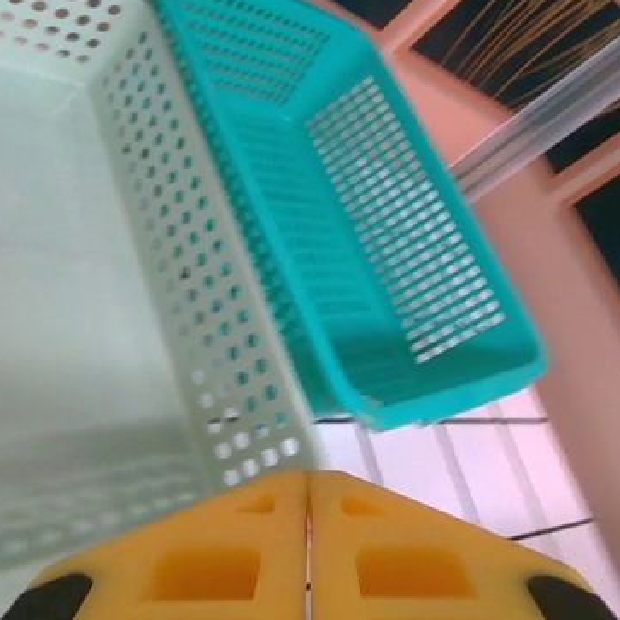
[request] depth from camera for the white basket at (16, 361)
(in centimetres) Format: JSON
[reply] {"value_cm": 33.6}
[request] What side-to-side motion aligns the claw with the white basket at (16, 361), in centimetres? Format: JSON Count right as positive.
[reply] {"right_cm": -14.4}
